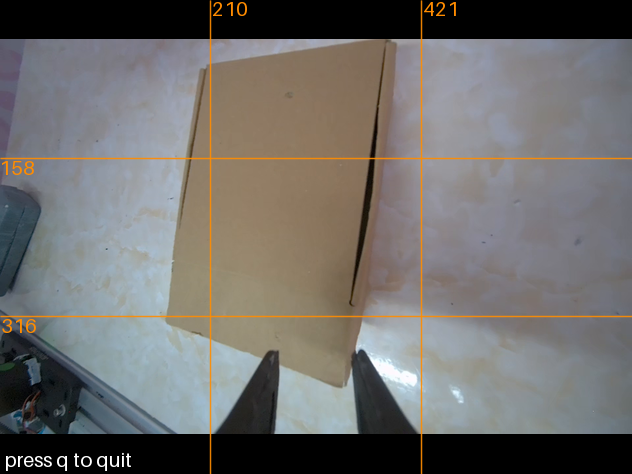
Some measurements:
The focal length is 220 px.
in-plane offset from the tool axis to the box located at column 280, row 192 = Left: 0.021 m; up: 0.044 m.
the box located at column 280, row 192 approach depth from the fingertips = 0.088 m.
